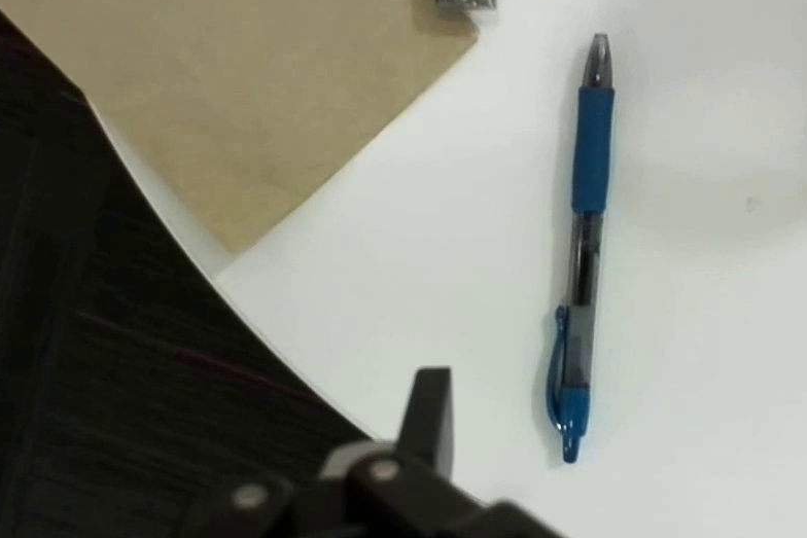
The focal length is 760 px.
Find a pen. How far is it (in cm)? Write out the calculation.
Location: (571, 352)
Endpoints: (563, 454), (598, 34)
Apparent size = √((598 − 563)² + (454 − 34)²) = 421 px
True size ≈ 13.9 cm
Depth = focal length × true size ÷ apparent size = 760 × 13.9 ÷ 421 = 25.1 cm
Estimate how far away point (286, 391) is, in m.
1.017
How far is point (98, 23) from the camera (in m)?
0.228
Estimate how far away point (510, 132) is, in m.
0.244
